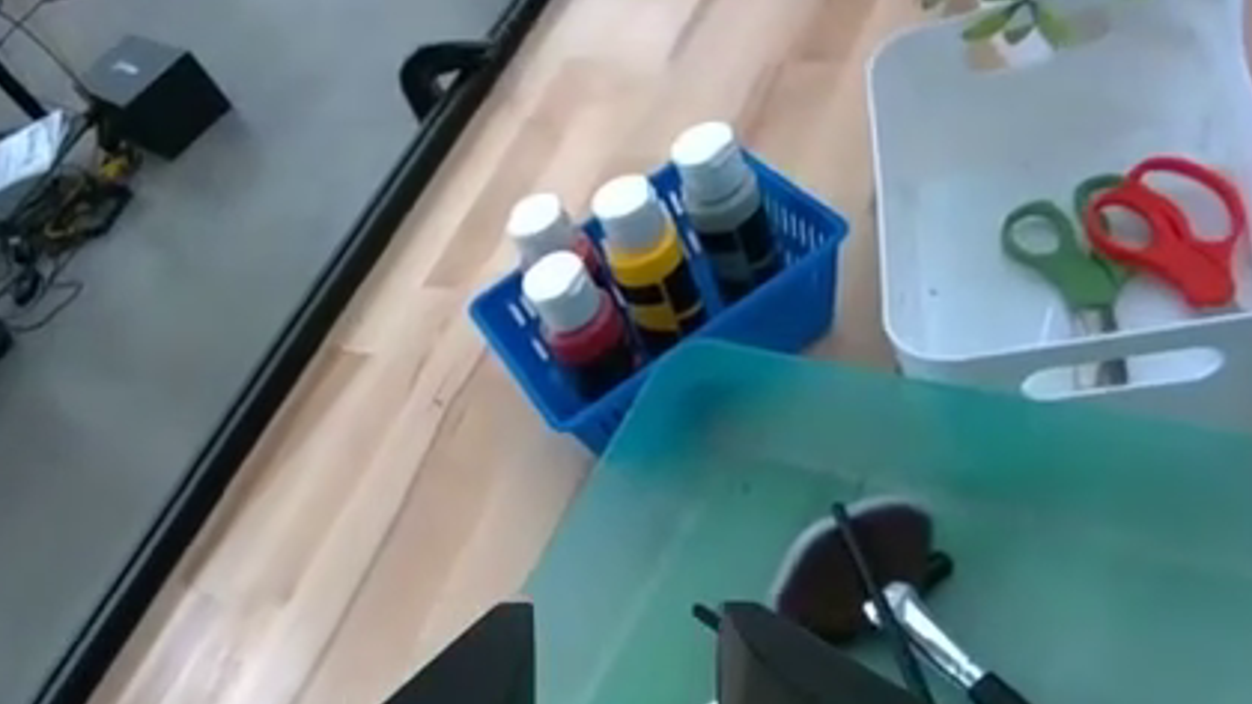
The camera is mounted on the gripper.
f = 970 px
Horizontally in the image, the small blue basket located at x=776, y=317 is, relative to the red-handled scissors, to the left.
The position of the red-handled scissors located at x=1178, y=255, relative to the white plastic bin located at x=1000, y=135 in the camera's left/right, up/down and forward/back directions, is 0.041 meters to the right, 0.068 meters down and 0.061 meters back.
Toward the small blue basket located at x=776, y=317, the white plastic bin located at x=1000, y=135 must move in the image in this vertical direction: down.
